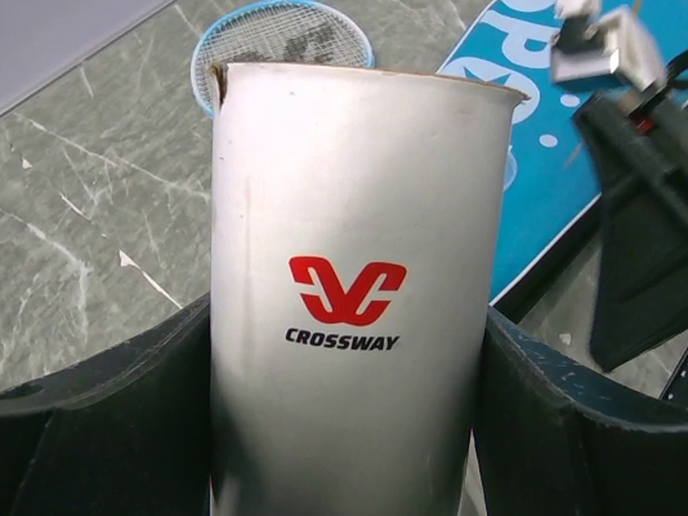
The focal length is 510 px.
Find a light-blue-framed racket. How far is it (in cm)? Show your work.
Location: (281, 29)
Opposite edges: (191, 72), (352, 22)
Span in the image = sqrt((352 - 191)^2 + (72 - 22)^2) = 169 px
True span: about 19.4 cm
Distance from the camera = focal length * true span / span in the image = 510 * 19.4 / 169 = 58.5 cm
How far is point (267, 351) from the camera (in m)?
0.092
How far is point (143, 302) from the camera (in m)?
0.434
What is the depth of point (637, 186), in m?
0.212
